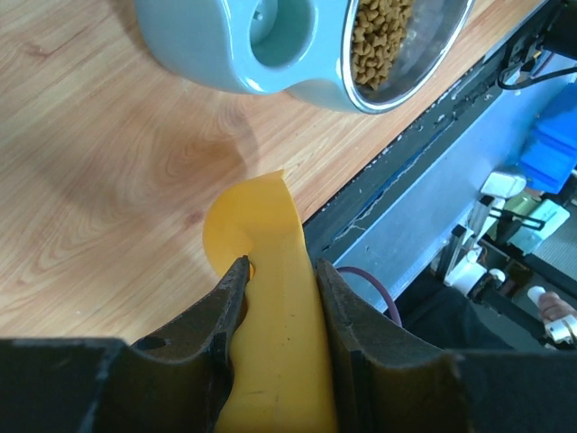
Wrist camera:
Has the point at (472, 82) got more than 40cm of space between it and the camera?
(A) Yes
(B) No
(A)
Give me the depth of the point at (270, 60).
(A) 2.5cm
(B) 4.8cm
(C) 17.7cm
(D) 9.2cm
(C)
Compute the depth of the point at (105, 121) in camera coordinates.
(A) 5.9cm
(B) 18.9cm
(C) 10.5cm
(B)
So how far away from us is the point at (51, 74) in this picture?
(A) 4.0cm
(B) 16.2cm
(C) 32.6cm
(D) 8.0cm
(B)
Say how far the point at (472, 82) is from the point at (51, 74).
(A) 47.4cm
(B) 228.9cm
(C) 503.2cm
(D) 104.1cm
(A)
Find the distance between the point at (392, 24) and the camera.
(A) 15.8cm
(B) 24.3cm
(B)
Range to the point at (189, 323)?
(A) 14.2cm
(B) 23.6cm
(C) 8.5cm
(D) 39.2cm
(C)
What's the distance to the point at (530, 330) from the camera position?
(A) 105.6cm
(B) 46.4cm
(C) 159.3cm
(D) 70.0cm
(A)
